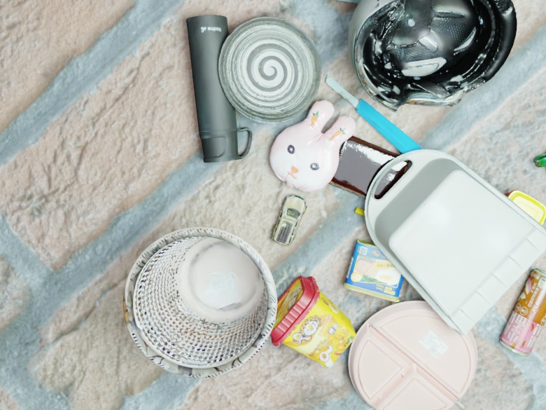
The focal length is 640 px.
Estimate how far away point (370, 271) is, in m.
1.090
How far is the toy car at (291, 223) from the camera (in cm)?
112.0
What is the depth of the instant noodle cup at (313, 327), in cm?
109.7
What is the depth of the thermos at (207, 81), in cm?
109.7
